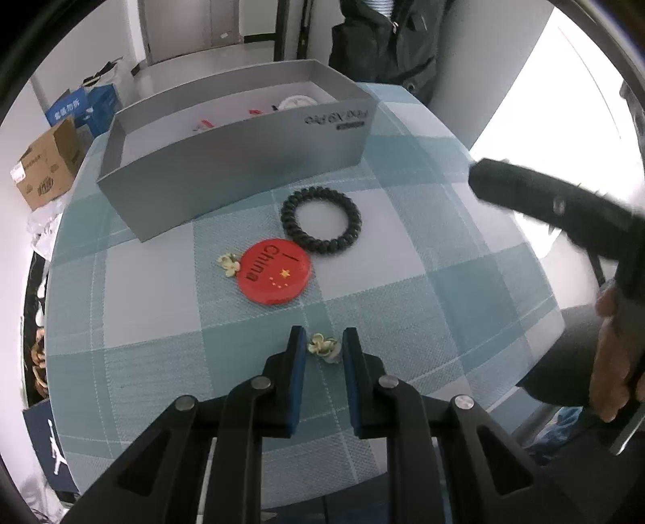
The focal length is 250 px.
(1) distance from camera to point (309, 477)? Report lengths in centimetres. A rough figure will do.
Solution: Around 10cm
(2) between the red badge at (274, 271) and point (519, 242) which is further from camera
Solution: Point (519, 242)
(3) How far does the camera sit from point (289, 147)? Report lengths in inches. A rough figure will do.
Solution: Around 6in
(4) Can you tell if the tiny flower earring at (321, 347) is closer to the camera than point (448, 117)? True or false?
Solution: True
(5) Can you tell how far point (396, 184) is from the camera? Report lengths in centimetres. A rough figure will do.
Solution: Around 18cm
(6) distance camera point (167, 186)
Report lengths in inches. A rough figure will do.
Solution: Around 5in
